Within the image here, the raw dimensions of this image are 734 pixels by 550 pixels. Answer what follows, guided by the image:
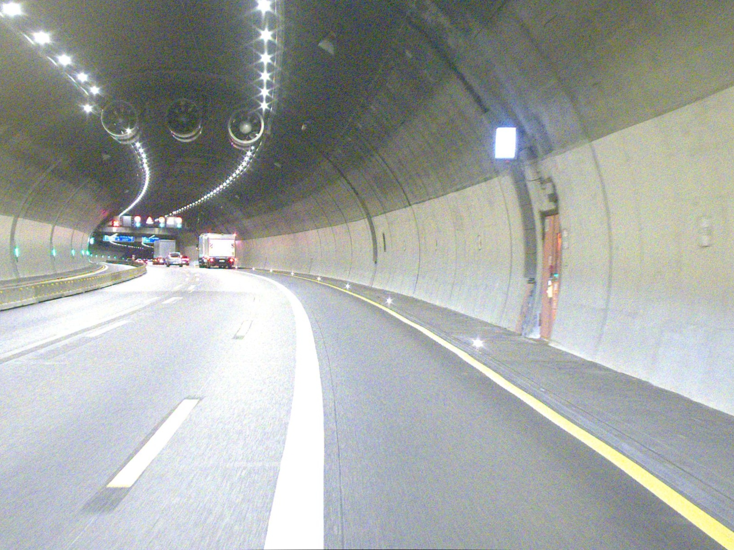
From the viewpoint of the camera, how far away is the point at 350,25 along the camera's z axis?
114 feet

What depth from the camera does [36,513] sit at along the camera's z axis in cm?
925

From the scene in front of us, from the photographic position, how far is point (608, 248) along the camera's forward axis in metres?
22.5

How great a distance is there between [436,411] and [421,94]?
67.5 ft

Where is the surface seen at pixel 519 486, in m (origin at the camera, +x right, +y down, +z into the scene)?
(1.02, 1.41, 10.51)

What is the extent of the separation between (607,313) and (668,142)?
501 cm

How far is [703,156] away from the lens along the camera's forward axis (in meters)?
16.2

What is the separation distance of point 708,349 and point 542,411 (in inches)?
76.7

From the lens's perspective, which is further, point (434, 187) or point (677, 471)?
point (434, 187)

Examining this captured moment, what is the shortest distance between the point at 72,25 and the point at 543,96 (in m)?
23.2

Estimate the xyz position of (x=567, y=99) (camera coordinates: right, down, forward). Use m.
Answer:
(2.79, -2.44, 21.94)

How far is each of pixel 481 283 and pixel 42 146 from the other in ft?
104

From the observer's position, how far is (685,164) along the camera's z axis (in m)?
17.1

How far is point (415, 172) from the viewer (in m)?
48.5

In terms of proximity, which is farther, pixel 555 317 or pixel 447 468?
pixel 555 317

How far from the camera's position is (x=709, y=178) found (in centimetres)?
1619

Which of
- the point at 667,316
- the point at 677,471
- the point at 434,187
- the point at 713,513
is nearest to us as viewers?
the point at 713,513

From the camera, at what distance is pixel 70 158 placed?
7475 cm

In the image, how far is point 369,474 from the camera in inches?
434

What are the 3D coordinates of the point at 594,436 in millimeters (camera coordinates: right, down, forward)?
(1967, 1385, 13616)

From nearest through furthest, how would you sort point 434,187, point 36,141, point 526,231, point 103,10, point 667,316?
point 667,316 → point 526,231 → point 103,10 → point 434,187 → point 36,141

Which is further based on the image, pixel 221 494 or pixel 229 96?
pixel 229 96

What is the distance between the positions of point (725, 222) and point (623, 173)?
4649 mm
